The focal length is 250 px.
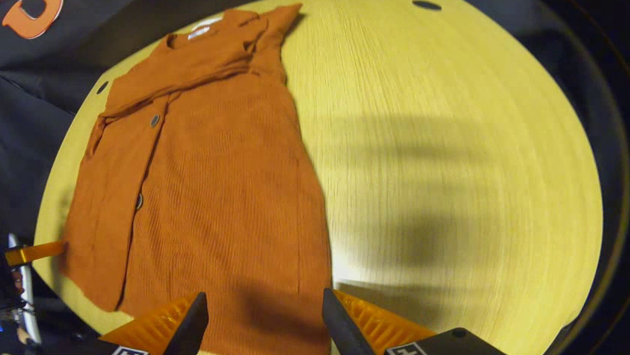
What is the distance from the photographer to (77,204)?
255mm

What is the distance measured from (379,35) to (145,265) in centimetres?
40.9

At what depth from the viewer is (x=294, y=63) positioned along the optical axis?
263mm

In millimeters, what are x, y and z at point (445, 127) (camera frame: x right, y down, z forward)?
(117, -51, 188)

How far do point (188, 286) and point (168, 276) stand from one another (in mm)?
28

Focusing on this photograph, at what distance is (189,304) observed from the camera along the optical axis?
105 millimetres

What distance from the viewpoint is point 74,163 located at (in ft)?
1.11

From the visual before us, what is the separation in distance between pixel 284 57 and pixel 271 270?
27.5 centimetres

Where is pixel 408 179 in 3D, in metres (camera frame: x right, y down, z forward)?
(0.073, 0.001, 0.178)

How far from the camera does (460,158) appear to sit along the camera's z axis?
0.572 ft

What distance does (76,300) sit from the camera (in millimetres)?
182

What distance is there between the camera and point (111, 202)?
23.0 cm

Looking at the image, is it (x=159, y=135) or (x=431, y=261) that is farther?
(x=159, y=135)

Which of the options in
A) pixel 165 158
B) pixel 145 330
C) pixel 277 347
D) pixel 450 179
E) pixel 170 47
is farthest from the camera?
pixel 170 47

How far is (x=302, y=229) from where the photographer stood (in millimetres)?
173

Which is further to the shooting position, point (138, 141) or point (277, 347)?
point (138, 141)

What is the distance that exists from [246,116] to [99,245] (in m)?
0.26

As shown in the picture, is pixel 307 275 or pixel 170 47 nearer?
pixel 307 275

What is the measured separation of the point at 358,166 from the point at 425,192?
58mm

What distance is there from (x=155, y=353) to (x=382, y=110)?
244mm

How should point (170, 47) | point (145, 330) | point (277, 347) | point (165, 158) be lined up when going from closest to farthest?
1. point (145, 330)
2. point (277, 347)
3. point (165, 158)
4. point (170, 47)

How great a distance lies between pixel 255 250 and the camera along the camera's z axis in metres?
0.17

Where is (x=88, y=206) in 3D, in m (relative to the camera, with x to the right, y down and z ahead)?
(-0.337, 0.043, 0.243)
